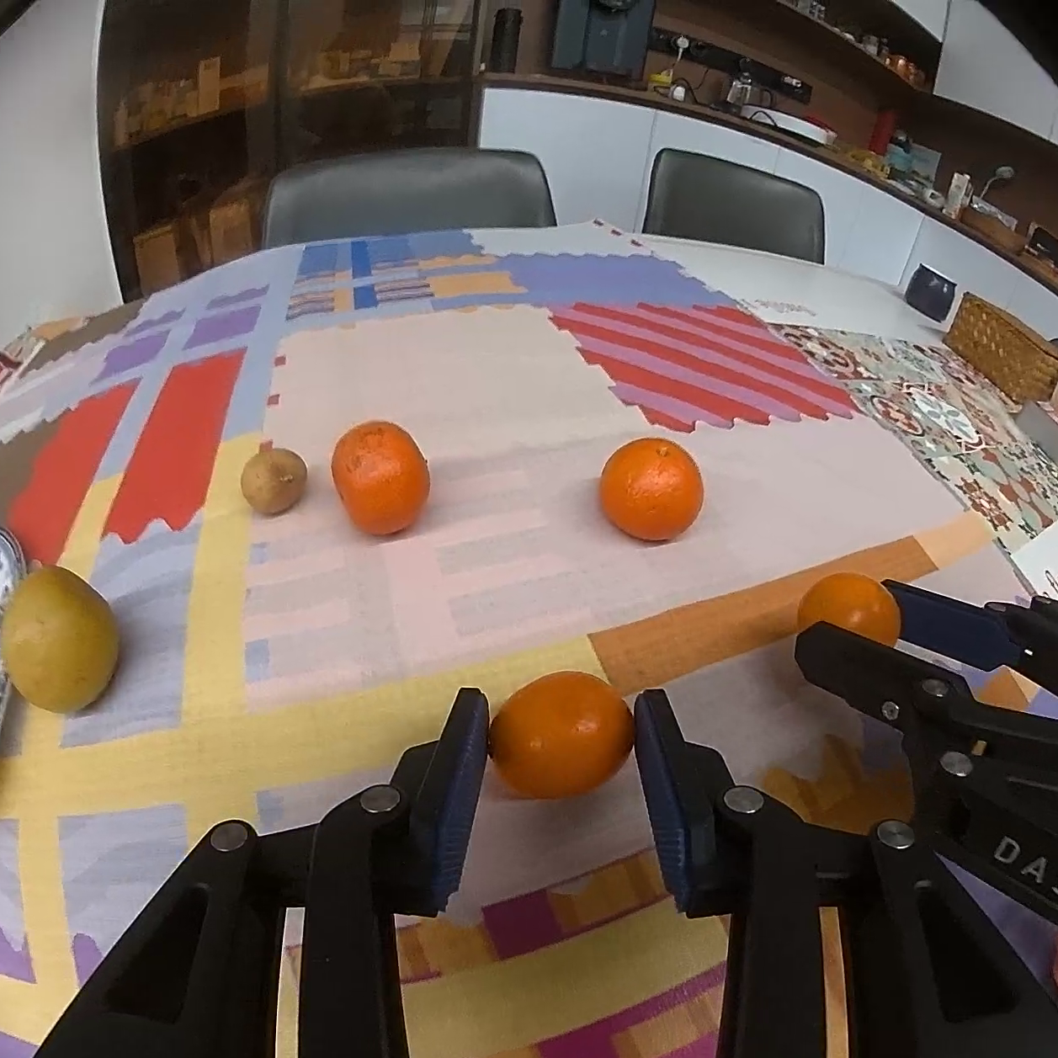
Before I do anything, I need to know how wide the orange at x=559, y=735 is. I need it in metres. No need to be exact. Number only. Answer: 0.03
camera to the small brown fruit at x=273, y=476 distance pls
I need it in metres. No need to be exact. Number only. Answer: 0.17
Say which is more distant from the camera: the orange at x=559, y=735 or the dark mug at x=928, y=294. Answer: dark mug
